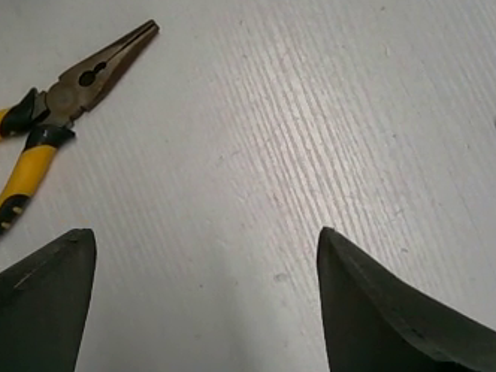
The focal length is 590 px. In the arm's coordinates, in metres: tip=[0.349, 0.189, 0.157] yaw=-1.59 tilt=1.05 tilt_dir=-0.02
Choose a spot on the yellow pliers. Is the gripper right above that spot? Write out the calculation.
Yellow pliers: pixel (30, 174)
Spot straight below the gripper: (216, 259)
Error right in the picture ≈ -0.092 m
Error up in the picture ≈ 0.040 m
Picture right, in the arm's axes = (cos(yaw), sin(yaw)) = (cos(-1.59), sin(-1.59)) = (-0.019, -1.000)
Picture up, in the arm's axes = (-sin(yaw), cos(yaw)) = (1.000, -0.019)
Move = error right * picture right + error up * picture up = -0.092 * (-0.019, -1.000) + 0.040 * (1.000, -0.019) = (0.042, 0.091) m
Target = tip + move = (0.349, 0.189) + (0.042, 0.091) = (0.391, 0.280) m
Length of the move = sqrt(0.042^2 + 0.091^2) = 0.100 m
Lined up (within 0.02 m)? 0.100 >= 0.02, so no
